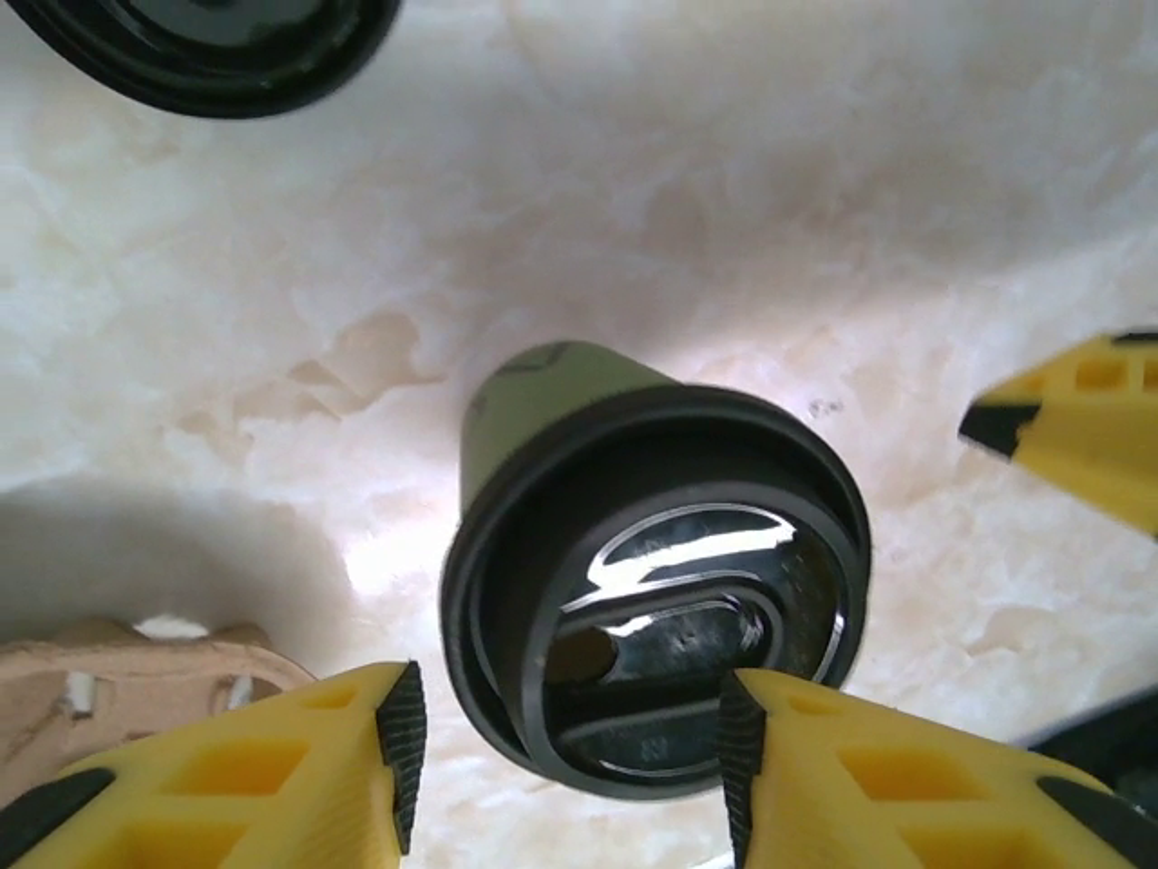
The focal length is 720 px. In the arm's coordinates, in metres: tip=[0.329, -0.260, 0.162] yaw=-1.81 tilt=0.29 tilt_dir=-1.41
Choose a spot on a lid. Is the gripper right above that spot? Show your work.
Lid: pixel (661, 607)
Going straight down, the gripper lands at: (532, 600)
Offset right in the picture ~ 0.023 m
Offset up in the picture ~ -0.007 m
Picture right, in the arm's axes = (cos(yaw), sin(yaw)) = (cos(-1.81), sin(-1.81)) = (-0.237, -0.972)
Picture up, in the arm's axes = (-sin(yaw), cos(yaw)) = (0.972, -0.237)
Move = offset right * picture right + offset up * picture up = 0.023 * (-0.237, -0.972) + (-0.007) * (0.972, -0.237) = (-0.012, -0.021) m
New position = tip + move = (0.329, -0.260) + (-0.012, -0.021) = (0.317, -0.281) m
Distance to move = sqrt((-0.012)**2 + (-0.021)**2) = 0.024 m
Lined up (within 0.02 m)? 0.024 >= 0.02, so no
